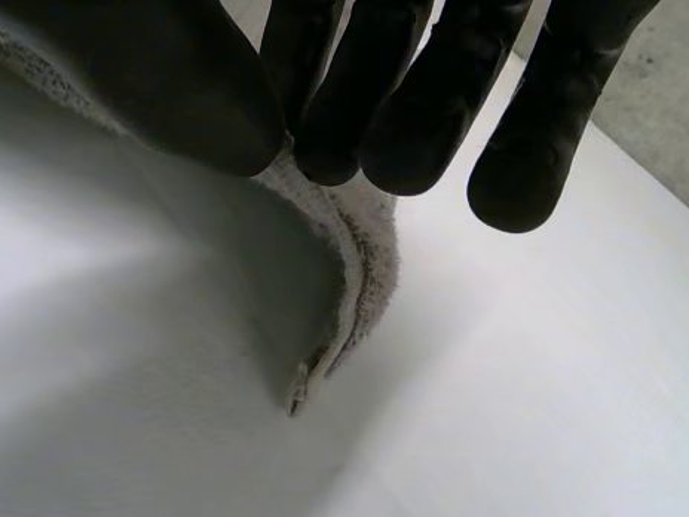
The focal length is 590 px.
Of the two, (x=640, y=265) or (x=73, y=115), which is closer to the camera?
(x=73, y=115)

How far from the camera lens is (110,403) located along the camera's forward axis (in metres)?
0.140

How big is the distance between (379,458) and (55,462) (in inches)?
3.48

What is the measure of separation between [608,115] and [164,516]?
60.6 centimetres

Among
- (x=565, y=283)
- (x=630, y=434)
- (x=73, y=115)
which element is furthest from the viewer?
(x=565, y=283)

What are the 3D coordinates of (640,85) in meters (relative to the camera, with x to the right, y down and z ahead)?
(0.296, -0.173, 0.583)

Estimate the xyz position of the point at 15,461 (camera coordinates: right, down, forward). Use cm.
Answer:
(-6.9, 4.2, 12.1)

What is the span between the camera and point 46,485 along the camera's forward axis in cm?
12.2

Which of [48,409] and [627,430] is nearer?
[48,409]

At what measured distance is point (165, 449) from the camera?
14.0 centimetres

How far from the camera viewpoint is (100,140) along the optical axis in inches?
7.30

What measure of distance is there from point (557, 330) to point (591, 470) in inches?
2.76

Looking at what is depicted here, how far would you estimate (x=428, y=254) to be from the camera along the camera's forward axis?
26.1 centimetres

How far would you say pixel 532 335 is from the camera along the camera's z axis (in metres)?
0.260

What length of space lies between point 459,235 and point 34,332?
0.200 metres

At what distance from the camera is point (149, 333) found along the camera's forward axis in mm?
157

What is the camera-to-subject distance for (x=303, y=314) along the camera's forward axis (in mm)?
189

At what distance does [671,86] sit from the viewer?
1.865ft

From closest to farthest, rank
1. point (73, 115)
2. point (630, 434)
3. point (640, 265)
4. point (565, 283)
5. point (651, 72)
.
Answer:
point (73, 115) → point (630, 434) → point (565, 283) → point (640, 265) → point (651, 72)

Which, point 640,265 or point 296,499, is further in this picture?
point 640,265

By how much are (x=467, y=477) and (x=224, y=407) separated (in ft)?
0.269

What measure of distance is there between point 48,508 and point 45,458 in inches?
0.42

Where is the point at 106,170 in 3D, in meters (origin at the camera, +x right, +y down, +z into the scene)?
(-0.075, -0.028, 0.180)
